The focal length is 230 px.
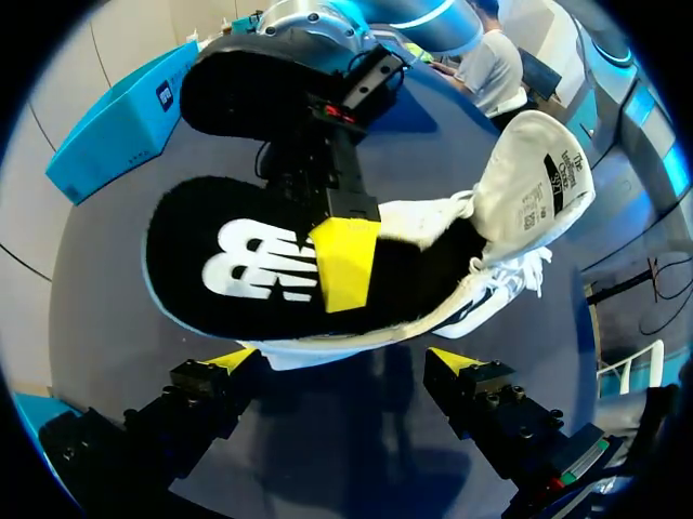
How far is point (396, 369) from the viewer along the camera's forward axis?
173 mm

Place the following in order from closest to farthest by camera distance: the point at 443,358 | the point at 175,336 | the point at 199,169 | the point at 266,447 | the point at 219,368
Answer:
the point at 219,368
the point at 443,358
the point at 266,447
the point at 175,336
the point at 199,169

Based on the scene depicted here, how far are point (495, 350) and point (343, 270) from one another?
0.19m

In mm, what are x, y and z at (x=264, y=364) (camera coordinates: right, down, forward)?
(-65, 82, 167)

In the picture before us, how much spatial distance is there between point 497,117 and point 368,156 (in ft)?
3.05

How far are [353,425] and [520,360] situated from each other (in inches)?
7.33

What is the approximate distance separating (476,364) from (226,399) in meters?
0.10

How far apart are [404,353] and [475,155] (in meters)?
0.31

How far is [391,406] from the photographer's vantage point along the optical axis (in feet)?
0.53

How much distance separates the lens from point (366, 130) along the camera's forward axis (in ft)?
0.35

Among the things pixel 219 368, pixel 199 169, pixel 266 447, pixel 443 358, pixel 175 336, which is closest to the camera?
pixel 219 368

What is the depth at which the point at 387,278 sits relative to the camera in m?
0.12

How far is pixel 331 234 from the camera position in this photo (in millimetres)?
86

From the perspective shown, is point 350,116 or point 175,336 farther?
point 175,336

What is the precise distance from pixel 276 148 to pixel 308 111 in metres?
0.05

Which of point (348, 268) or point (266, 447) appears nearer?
point (348, 268)

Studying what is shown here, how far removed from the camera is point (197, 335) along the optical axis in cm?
17.0

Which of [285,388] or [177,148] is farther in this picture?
[177,148]

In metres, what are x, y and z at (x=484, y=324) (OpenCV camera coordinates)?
(0.139, 0.060, 0.191)

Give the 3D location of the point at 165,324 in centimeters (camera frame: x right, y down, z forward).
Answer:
(-17.6, 5.9, 16.8)

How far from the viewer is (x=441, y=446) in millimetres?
146

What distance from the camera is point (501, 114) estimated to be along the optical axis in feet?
2.12

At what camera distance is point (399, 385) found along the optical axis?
16.8 cm
